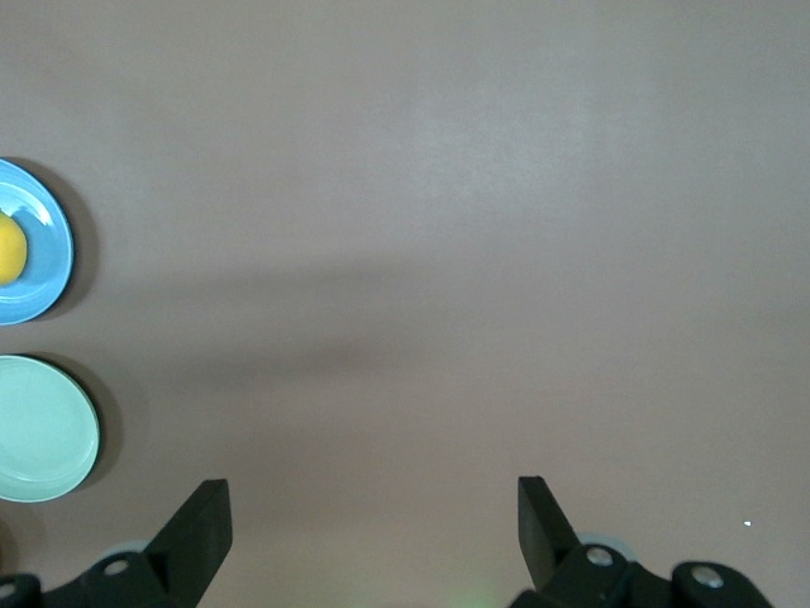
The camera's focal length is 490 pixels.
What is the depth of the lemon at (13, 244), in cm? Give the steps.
True size ≈ 6.9 cm
Endpoints: (13, 221), (13, 280)
Size in the image = 280 - 221 = 59 px
Depth = focal length × true size / size in the image = 490 × 6.9 / 59 = 57.3 cm
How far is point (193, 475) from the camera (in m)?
0.65
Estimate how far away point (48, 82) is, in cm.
55.5
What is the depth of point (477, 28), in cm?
53.7
